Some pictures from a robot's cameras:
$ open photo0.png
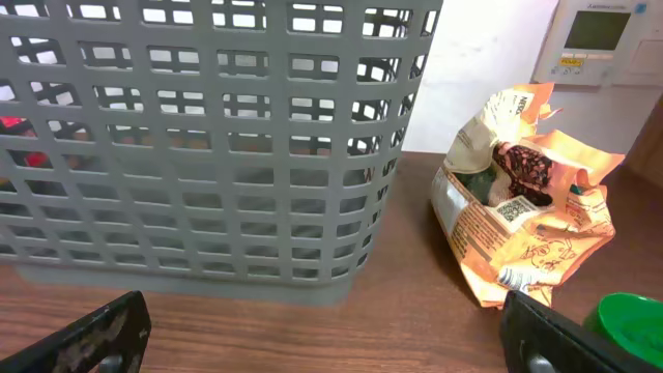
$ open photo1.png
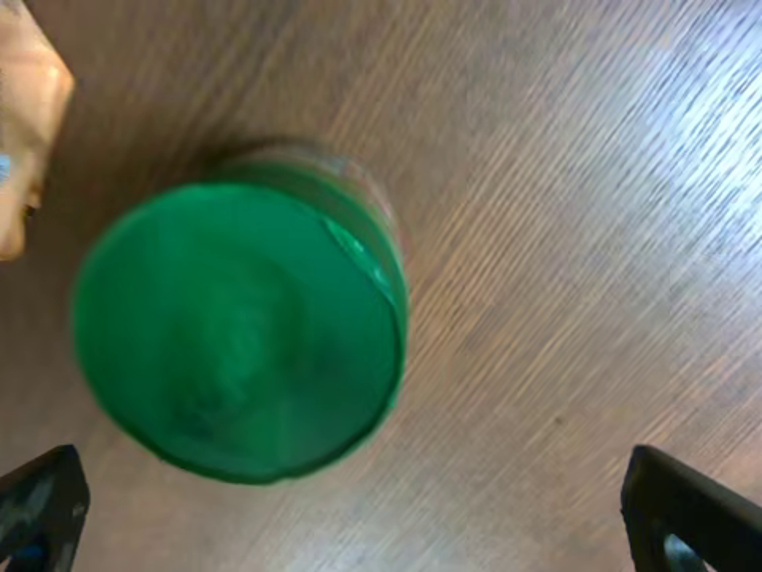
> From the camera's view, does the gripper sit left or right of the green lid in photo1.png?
right
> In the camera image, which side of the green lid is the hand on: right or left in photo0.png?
left
